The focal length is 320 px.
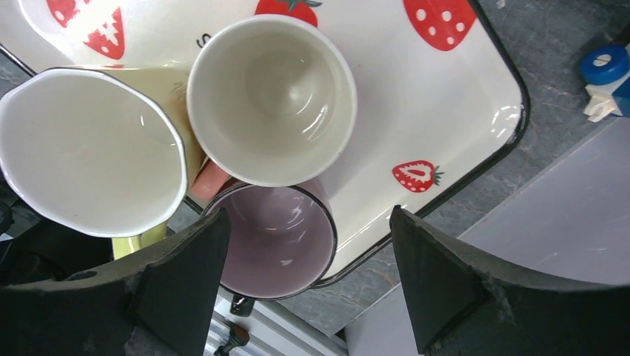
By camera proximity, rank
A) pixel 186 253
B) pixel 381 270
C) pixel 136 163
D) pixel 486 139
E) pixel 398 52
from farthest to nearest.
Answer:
pixel 381 270, pixel 486 139, pixel 398 52, pixel 136 163, pixel 186 253

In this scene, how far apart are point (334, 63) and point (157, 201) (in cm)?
11.9

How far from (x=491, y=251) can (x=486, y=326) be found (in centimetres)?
29.8

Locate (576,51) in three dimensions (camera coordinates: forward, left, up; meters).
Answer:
(0.257, -0.212, 0.103)

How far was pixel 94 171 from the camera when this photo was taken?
173 mm

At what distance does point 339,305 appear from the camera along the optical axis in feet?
1.130

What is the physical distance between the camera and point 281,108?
24.0cm

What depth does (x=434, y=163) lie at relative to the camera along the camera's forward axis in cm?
28.2

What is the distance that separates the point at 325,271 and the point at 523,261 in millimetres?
208

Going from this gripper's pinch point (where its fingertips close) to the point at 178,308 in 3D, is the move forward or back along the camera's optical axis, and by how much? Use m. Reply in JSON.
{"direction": "back", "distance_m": 0.058}

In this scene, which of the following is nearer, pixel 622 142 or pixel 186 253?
pixel 186 253

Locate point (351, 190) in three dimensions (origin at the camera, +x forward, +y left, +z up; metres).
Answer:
(0.287, -0.034, -0.010)

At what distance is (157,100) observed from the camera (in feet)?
0.467

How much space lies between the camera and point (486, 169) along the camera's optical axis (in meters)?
0.275

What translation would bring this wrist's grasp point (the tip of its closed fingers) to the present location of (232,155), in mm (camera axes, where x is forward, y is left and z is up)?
(18, 41, 29)

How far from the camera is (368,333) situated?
1.267ft

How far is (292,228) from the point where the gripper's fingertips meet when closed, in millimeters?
137

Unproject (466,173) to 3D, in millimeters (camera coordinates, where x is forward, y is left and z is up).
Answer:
(283, -135, 5)

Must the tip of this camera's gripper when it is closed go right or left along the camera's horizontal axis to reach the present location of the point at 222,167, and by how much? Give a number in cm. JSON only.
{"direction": "left", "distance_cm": 4.4}

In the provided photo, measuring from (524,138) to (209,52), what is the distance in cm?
27.4

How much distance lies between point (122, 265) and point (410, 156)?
0.791ft

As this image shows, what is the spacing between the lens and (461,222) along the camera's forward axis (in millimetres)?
314

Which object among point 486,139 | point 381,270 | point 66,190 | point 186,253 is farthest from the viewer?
point 381,270

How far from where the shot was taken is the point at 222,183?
19.4 centimetres

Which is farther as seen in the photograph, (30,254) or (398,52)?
(398,52)

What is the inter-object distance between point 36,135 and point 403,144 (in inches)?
9.50

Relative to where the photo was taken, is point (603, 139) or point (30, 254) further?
point (603, 139)
